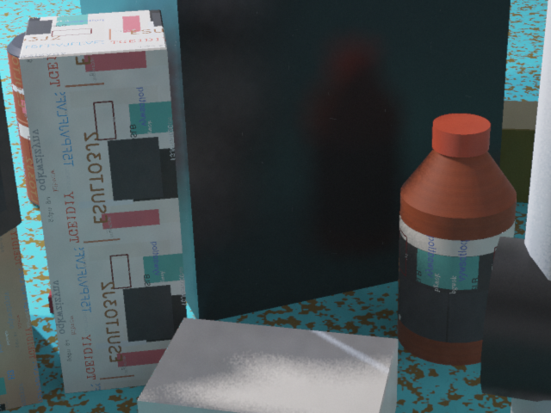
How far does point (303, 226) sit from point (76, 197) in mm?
159

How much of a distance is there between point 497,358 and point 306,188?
0.25 m

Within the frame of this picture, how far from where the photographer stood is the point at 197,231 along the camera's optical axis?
63.0cm

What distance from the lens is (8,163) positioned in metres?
0.49

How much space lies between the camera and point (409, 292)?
60.6 centimetres

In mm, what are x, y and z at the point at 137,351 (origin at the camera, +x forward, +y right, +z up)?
(590, -74, -78)

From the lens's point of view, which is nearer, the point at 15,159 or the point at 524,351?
the point at 524,351

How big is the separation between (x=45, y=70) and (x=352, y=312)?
0.25 metres

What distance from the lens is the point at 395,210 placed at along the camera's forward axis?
0.67 m

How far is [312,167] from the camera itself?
63.9 centimetres

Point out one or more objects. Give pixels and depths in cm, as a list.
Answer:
- bottle [451, 242]: 57.6 cm

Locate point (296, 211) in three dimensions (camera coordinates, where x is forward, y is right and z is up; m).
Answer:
(0.648, 0.012, -0.003)

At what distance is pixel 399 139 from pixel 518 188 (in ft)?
0.56

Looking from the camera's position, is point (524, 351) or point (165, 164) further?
point (165, 164)

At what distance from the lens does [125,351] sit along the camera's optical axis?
589 mm

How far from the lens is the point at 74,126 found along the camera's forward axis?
0.53 m

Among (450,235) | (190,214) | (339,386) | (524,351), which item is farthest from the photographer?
(190,214)

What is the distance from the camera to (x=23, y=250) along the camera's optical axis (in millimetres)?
746
